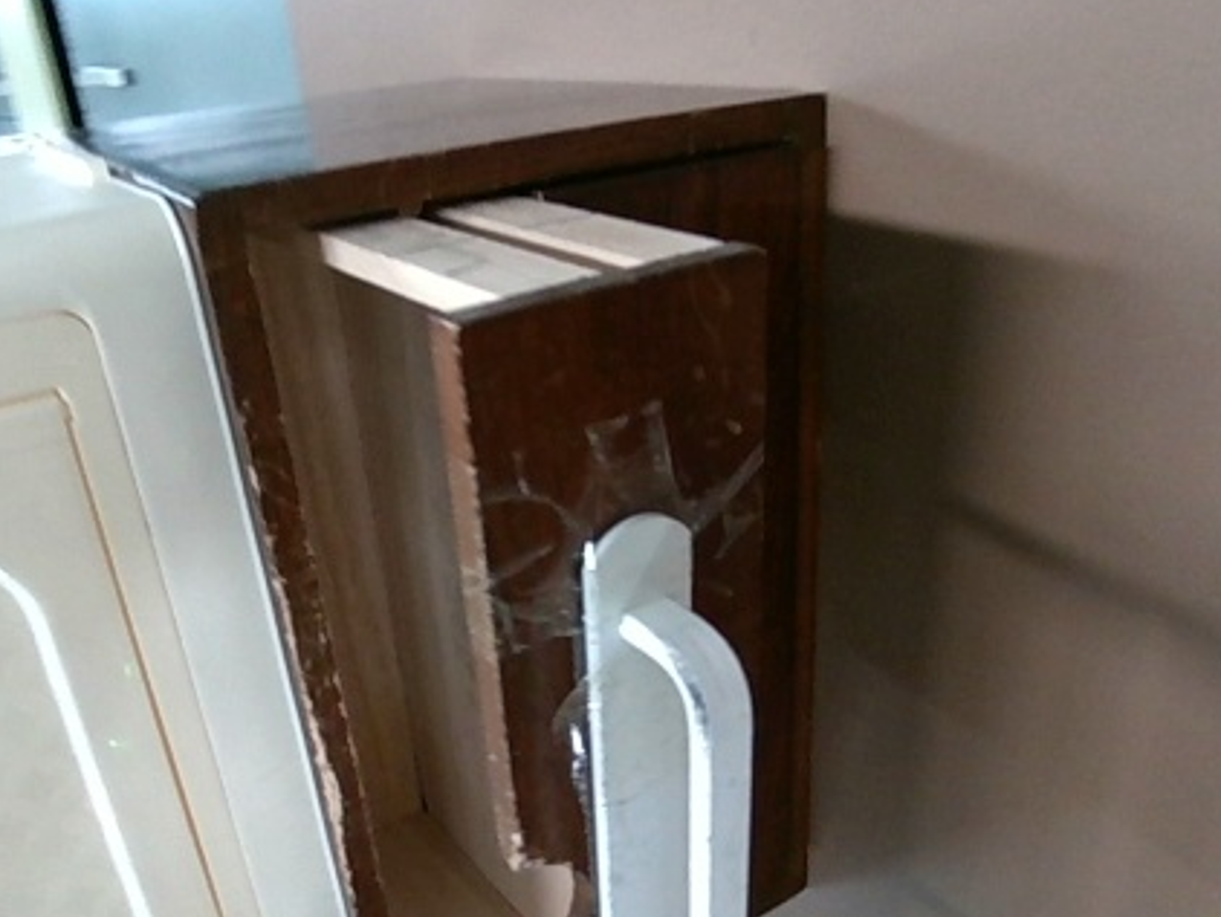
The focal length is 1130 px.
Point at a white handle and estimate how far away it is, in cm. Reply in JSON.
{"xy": [669, 689], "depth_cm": 27.2}
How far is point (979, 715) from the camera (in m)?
0.396
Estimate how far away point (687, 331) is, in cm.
24.8
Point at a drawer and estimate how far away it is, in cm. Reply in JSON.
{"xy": [516, 377], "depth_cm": 22.9}
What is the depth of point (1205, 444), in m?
0.288
